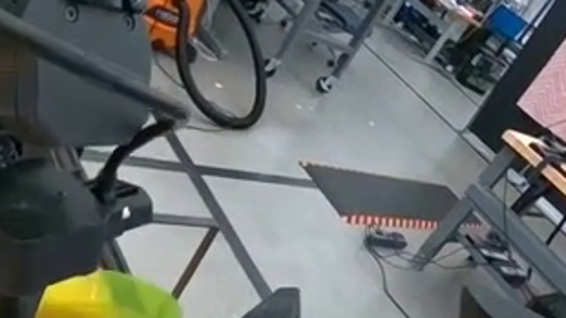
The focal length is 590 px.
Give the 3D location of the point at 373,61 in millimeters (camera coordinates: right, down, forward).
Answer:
(828, -876, 5385)

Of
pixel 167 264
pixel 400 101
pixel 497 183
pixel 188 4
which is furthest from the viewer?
pixel 400 101

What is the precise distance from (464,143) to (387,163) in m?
1.507

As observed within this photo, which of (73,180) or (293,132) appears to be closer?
(73,180)

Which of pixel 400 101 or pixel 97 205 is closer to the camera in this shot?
pixel 97 205

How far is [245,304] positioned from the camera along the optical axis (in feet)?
6.531

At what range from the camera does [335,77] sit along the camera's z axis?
4.034m

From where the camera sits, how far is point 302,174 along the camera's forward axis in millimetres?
2956

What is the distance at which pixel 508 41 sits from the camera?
17.760ft

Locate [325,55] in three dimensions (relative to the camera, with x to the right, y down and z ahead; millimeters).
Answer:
(338, -782, 4586)

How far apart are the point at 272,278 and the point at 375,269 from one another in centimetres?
62.1

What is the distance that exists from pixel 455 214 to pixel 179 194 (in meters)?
1.263

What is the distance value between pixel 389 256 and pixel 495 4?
3.494 m

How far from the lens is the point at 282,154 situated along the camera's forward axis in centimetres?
299.9

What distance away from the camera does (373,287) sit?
2485 millimetres

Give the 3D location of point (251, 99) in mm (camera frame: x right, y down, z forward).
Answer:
(-167, -318, 3273)

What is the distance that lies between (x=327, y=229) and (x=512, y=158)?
871 mm

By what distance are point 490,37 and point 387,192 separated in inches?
115.73

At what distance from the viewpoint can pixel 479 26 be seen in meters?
5.470

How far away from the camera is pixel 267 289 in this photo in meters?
2.104

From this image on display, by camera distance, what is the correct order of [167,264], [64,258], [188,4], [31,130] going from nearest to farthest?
1. [31,130]
2. [64,258]
3. [167,264]
4. [188,4]

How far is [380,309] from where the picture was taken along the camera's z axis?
7.784 ft
